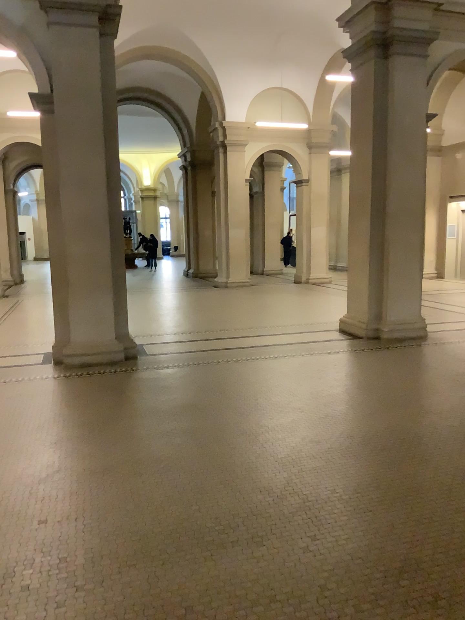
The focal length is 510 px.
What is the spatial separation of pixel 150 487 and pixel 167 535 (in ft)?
1.78

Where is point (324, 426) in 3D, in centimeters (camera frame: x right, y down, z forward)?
(74, 97, 407)

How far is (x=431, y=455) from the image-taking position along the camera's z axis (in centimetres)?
349

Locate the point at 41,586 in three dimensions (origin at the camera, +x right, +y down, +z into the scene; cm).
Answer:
(-84, 125, 227)

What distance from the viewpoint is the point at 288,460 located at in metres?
3.48

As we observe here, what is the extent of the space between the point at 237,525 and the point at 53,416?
2308mm

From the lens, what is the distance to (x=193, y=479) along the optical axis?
3236 millimetres

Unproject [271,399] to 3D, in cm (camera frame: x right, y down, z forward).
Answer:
(37, 89, 473)

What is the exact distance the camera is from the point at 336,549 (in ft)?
8.17

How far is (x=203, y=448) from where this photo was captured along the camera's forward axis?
371 centimetres

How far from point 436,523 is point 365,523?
0.37 meters

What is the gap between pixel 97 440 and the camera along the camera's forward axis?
3.87 m

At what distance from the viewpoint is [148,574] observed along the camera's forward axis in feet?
7.69

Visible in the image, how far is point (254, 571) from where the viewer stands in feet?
7.68

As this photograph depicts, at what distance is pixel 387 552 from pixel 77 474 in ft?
6.40

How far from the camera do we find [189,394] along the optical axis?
4.91 m
